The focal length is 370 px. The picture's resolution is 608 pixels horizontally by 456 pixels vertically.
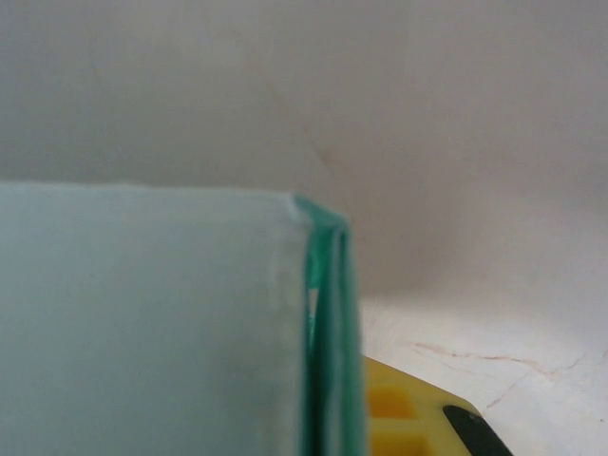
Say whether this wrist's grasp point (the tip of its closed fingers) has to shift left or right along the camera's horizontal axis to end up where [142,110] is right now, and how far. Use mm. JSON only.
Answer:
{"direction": "left", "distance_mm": 38}

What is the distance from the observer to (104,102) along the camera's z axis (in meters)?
0.084

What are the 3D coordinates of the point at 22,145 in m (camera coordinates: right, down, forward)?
(-0.068, -0.020, 0.090)

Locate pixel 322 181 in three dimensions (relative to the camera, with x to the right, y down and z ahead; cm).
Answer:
(0.5, -1.1, 9.0)

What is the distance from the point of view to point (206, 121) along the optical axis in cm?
8.5

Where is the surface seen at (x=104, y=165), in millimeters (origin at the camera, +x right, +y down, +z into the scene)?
(-49, -15, 91)

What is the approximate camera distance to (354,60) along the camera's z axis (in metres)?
0.077

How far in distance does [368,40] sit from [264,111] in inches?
1.03

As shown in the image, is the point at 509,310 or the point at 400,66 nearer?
the point at 400,66

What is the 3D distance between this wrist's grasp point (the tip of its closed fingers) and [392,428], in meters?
0.039

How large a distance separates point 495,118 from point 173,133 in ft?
0.237

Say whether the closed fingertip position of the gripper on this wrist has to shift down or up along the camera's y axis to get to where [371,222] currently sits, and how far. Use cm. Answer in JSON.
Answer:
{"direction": "up", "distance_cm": 3.5}

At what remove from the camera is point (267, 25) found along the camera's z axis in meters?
0.075

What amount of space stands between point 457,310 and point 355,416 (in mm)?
57

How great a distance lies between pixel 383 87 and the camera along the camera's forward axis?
0.079 meters

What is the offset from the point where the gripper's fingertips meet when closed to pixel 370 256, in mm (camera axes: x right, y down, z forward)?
(16, -26, 4)

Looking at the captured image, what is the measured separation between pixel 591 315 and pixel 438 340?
4.2 cm

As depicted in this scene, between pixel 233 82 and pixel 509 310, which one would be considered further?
pixel 509 310

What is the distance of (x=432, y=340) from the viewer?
110mm

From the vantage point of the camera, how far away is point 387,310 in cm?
10.6

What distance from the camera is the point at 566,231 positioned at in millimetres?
91

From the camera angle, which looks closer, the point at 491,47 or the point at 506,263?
the point at 491,47

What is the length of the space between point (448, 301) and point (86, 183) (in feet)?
0.331

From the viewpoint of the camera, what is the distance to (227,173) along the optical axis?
90 mm

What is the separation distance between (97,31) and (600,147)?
11.2 cm
